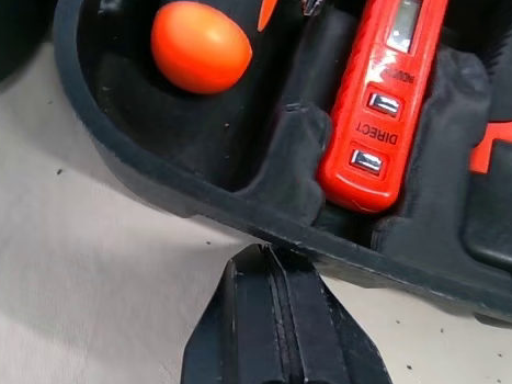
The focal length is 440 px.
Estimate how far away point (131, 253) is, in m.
0.104
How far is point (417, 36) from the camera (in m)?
0.110
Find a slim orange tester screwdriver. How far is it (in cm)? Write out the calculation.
Position in the image: (386, 93)
Edge pixels: (342, 76), (424, 97)
Size in pixels = sqrt((424 - 342)^2 + (97 - 76)^2) = 85 px
Actual size: about 2.1 cm
Distance from the camera = focal length * actual size / size in pixels = 440 * 2.1 / 85 = 10.9 cm
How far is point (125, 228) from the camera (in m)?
0.105
